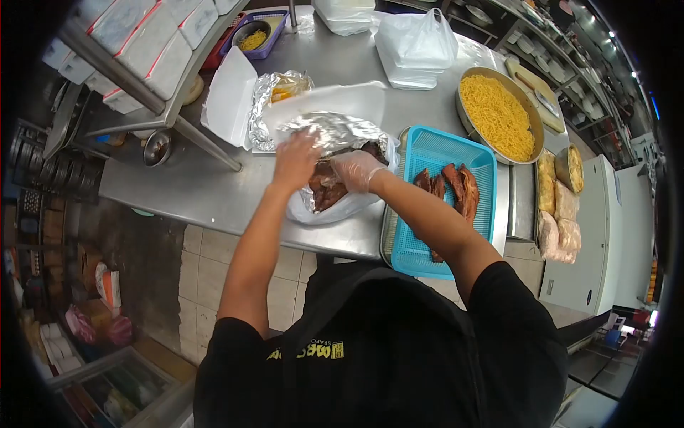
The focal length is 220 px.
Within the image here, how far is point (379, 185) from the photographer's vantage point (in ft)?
1.385

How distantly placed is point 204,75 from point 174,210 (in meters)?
0.551

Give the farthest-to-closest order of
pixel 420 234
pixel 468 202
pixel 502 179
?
pixel 502 179
pixel 468 202
pixel 420 234

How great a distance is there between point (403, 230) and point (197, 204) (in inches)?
24.87

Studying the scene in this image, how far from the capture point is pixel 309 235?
2.057 ft

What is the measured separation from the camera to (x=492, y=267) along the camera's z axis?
0.245m

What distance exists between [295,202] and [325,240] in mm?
144

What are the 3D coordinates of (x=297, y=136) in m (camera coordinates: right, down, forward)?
(-0.099, -0.207, 0.514)

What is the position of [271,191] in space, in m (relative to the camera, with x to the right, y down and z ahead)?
(-0.136, -0.058, 0.436)

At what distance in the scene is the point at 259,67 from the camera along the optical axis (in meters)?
0.670

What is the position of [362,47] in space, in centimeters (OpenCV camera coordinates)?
(10.2, -68.9, 67.0)

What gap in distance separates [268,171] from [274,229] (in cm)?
27.8

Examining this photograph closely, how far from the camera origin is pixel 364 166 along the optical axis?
45.7 cm

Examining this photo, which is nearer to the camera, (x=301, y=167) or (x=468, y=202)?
(x=301, y=167)

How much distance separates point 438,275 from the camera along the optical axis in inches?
19.82

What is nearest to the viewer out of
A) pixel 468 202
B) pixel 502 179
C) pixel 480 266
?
pixel 480 266

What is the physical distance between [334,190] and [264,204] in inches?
7.90

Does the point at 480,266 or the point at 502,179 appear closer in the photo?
the point at 480,266

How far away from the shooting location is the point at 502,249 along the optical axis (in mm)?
610

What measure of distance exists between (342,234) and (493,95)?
83.3 cm

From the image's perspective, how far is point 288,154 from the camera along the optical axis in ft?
1.540

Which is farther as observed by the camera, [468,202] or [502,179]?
[502,179]

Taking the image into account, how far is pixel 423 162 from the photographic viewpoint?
24.43 inches
